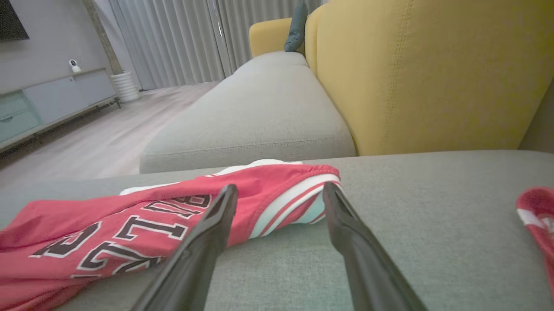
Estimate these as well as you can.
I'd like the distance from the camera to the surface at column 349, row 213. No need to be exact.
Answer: About 3 inches from the camera.
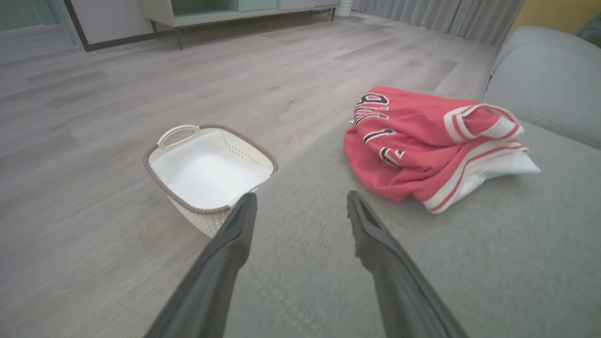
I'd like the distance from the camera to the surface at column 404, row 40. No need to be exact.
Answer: About 92 inches from the camera.
